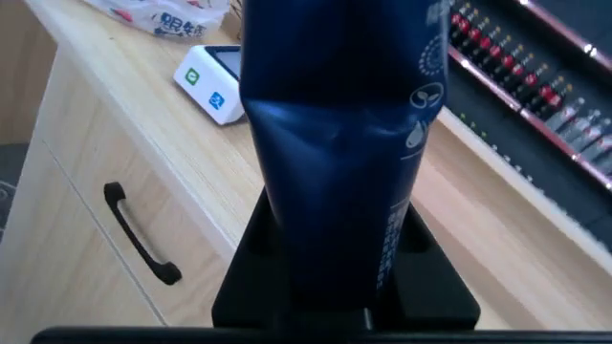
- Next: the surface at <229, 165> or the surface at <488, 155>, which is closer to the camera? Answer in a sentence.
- The surface at <229, 165> is nearer the lens.
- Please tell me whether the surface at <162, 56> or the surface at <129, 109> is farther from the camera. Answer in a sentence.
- It would be the surface at <162, 56>.
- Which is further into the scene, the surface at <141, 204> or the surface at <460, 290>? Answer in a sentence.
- The surface at <141, 204> sits farther back.
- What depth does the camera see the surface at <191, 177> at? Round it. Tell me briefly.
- Looks like 12 inches.
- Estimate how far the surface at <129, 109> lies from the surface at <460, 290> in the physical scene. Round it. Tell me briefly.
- Straight line: 13 inches.
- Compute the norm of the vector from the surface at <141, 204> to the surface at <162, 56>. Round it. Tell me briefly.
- Straight line: 9 inches.
